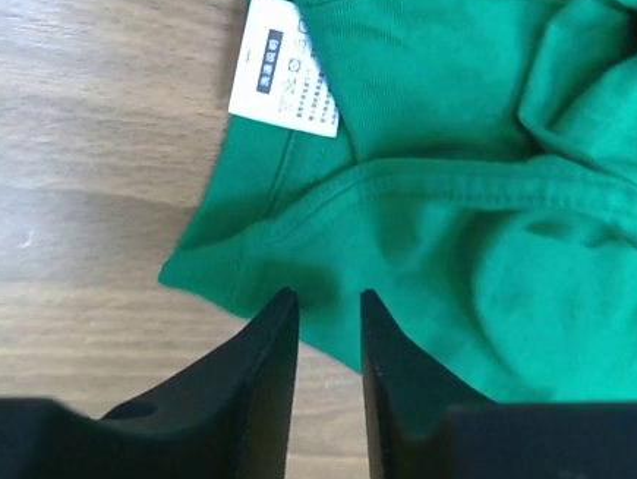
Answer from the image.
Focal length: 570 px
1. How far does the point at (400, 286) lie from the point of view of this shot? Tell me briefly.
Maybe 17 centimeters.
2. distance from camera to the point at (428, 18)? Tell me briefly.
Approximately 15 centimeters.
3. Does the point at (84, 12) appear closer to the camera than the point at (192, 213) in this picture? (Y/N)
Y
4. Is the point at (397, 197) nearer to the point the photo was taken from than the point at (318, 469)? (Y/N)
Y
